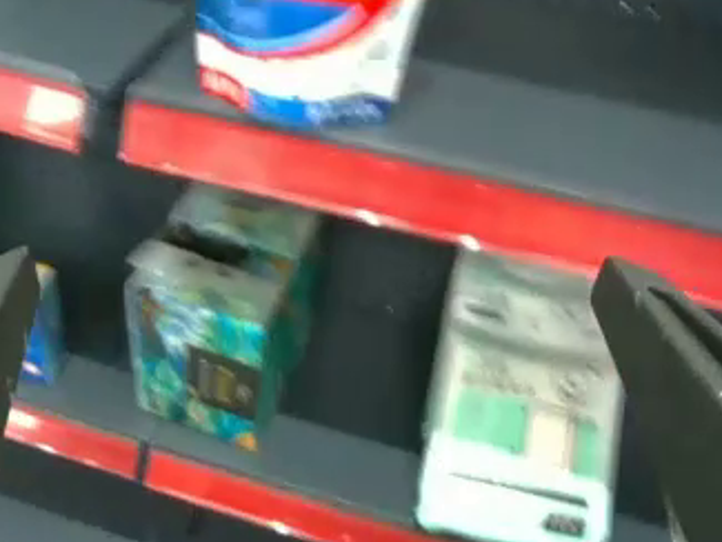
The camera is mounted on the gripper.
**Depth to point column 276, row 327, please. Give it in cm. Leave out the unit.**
65.5

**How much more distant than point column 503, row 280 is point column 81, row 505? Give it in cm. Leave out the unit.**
18.0

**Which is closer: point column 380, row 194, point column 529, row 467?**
point column 380, row 194

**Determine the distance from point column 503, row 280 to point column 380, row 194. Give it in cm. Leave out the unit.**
37.6

